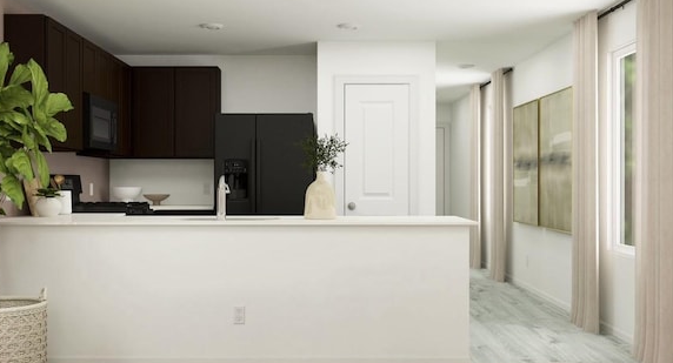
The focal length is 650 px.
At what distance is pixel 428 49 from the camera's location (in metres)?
5.97

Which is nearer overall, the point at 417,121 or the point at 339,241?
the point at 339,241

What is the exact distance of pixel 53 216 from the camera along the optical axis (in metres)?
4.26

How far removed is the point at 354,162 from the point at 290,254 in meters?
2.17

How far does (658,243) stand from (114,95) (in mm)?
4522

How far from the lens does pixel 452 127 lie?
10759 millimetres

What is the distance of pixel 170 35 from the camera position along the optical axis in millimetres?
5700

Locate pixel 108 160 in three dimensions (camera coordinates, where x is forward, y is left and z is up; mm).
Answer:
(6587, 2342, 218)

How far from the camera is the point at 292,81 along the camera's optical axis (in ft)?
21.8

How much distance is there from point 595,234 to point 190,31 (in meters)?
3.71

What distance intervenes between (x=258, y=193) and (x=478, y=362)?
2.44 meters

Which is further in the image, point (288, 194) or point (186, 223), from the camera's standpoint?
point (288, 194)

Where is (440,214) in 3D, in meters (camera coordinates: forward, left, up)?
(10.94, -1.75, -0.56)

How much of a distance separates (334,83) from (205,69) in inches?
54.1

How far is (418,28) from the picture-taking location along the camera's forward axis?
5.48 metres

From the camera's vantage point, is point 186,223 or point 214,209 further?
point 214,209

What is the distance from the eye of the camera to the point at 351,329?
3930 millimetres

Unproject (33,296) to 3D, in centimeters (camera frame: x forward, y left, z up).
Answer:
(383, 181, -69)

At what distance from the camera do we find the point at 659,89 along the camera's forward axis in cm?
389

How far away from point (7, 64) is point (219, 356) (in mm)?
2086

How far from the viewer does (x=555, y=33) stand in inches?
227
